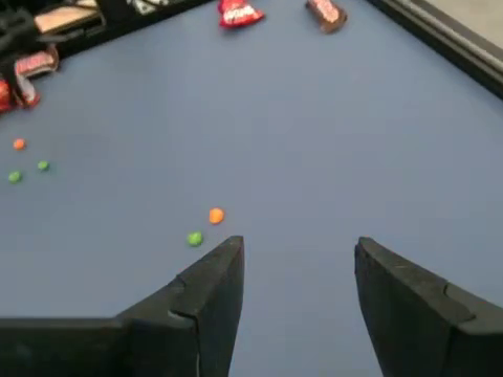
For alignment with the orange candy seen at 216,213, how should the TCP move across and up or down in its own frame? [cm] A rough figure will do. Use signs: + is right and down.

-7, 9

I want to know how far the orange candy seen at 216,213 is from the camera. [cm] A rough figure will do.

35

